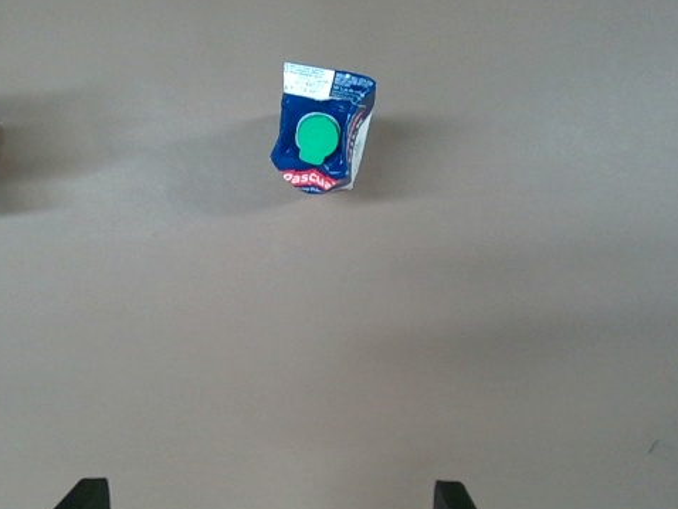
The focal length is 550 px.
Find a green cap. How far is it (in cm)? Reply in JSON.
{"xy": [319, 129], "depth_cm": 40.5}
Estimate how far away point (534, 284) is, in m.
0.608
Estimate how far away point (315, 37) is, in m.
0.564
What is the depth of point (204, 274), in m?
0.616
